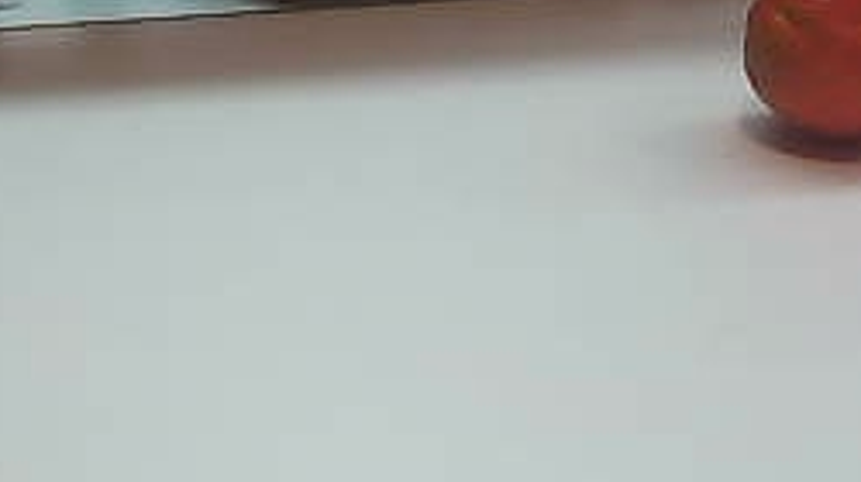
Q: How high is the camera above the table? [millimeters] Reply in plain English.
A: The camera is at 224 mm.
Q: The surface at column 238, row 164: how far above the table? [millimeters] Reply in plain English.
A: It's 0 mm up.
